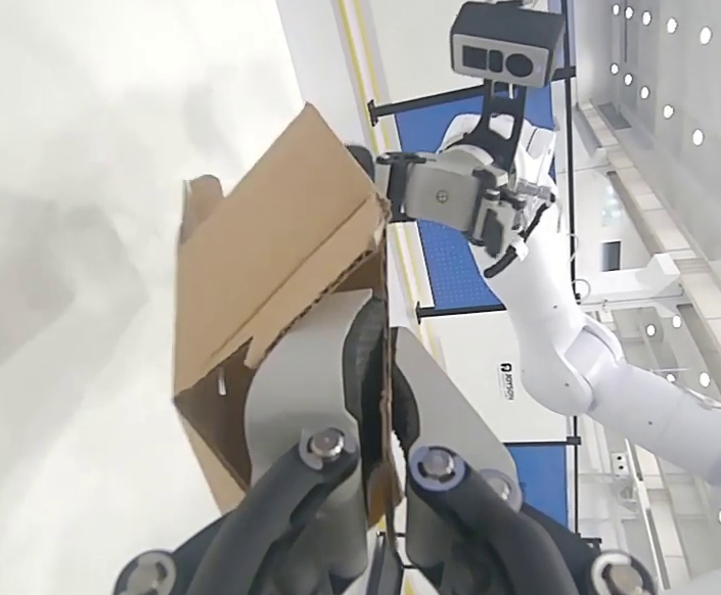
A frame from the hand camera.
Give me the range from the camera to the spot at pixel (168, 490).
Options: 34.4 cm | 23.6 cm | 49.9 cm
34.4 cm
distance from camera to the spot at pixel (304, 578)?
Options: 8.0 cm | 21.4 cm | 34.8 cm | 13.1 cm
8.0 cm
Give the depth of the spot at pixel (663, 20) relative to the camera.
Options: 1071.0 cm | 602.8 cm
602.8 cm
